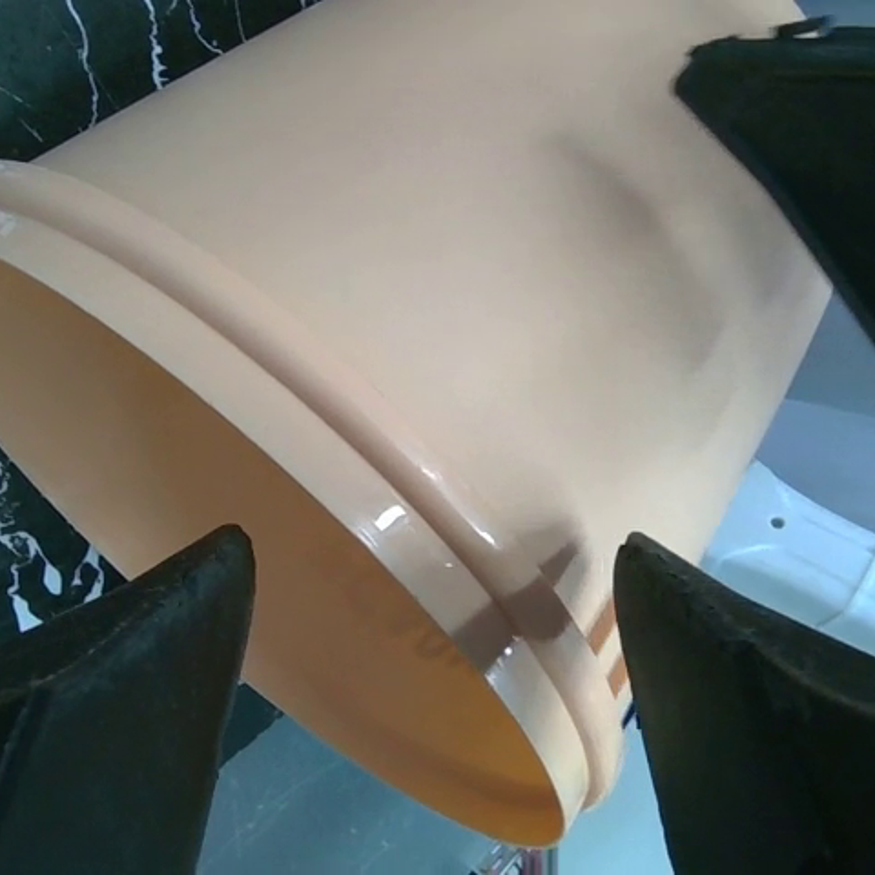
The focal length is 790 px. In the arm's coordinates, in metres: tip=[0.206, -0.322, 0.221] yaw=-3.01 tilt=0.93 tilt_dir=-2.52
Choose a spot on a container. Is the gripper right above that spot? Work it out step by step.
Container: at (385, 308)
Where the gripper would land: (431, 539)
Gap right in the image ≈ 0.003 m
Gap up in the image ≈ 0.041 m
Image right, in the arm's axes = (cos(yaw), sin(yaw)) = (cos(-3.01), sin(-3.01)) = (-0.991, -0.131)
Image up, in the arm's axes = (-sin(yaw), cos(yaw)) = (0.131, -0.991)
Move = gap right × image right + gap up × image up = 0.003 × (-0.991, -0.131) + 0.041 × (0.131, -0.991) = (0.002, -0.041) m
Target = tip + move = (0.206, -0.322) + (0.002, -0.041) = (0.208, -0.363) m
Distance to move = √(0.002² + (-0.041)²) = 0.041 m
Lined up (within 0.02 m)? 0.041 ≥ 0.02, so no
